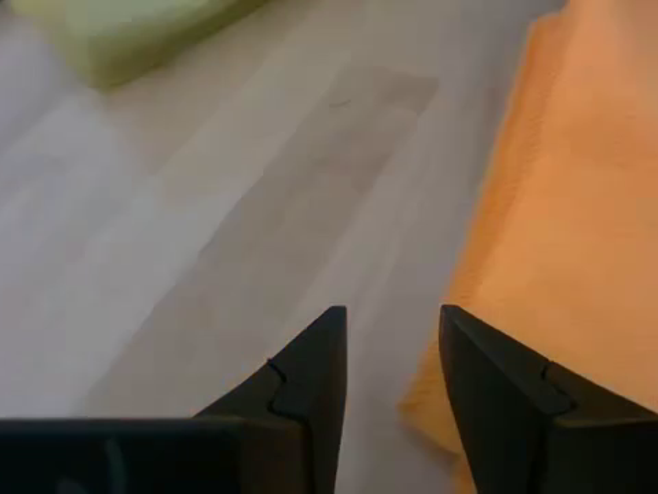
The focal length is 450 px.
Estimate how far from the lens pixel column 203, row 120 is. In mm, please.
214 millimeters from the camera.
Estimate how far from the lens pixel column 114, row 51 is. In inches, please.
Pixel column 114, row 51 sits about 9.2 inches away.
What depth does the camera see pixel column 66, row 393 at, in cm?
About 14.9 centimeters.
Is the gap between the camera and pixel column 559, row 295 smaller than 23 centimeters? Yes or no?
yes
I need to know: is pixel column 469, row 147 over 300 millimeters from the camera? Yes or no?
no
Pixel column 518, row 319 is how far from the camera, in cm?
Somewhere near 11.5 centimeters.
